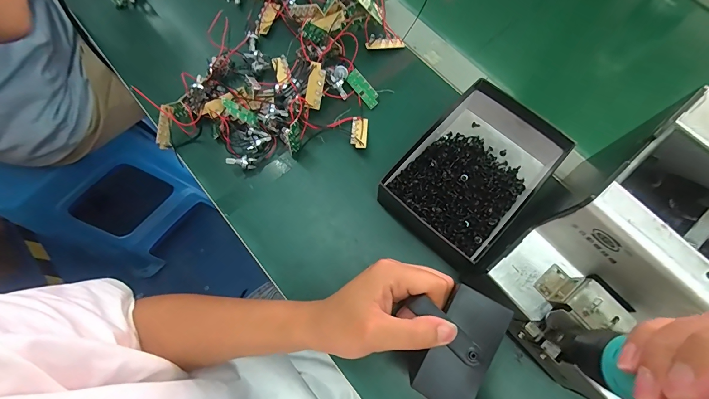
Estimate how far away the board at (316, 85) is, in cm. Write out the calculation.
Edge pixels: (319, 62), (311, 109)
True size ≈ 5.2 cm
Apparent size = √((319 − 311)² + (109 − 62)²) = 48 px
Focal length ≈ 330 px
Distance from the camera = focal length × true size / apparent size = 330 × 5.2 / 48 = 35.8 cm
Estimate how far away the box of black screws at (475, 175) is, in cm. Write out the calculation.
Edge pixels: (522, 104), (421, 241)
True size ≈ 17.3 cm
Apparent size = √((522 − 421)² + (241 − 104)²) = 170 px
Distance from the camera = focal length × true size / apparent size = 330 × 17.3 / 170 = 33.6 cm
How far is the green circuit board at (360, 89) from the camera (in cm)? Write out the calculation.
Edge pixels: (349, 73), (376, 105)
True size ≈ 4.9 cm
Apparent size = √((376 − 349)² + (105 − 73)²) = 42 px
Distance from the camera = focal length × true size / apparent size = 330 × 4.9 / 42 = 38.5 cm
